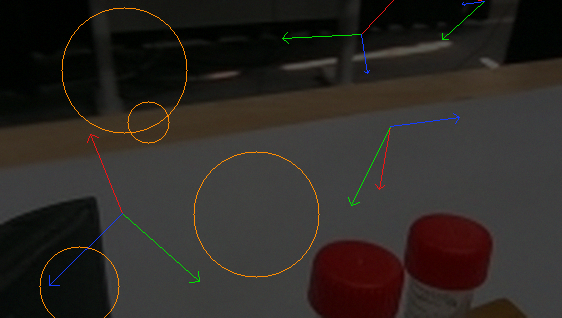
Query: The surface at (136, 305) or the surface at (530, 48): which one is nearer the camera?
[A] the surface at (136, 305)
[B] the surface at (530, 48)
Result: A
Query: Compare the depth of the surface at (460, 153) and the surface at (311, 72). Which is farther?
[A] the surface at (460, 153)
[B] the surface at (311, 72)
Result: B
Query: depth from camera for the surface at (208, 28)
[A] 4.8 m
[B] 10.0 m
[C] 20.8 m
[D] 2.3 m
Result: D
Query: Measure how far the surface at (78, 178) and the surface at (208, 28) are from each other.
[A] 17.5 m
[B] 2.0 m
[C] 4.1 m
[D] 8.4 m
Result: B
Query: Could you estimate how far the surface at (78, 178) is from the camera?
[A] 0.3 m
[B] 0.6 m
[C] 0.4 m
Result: C
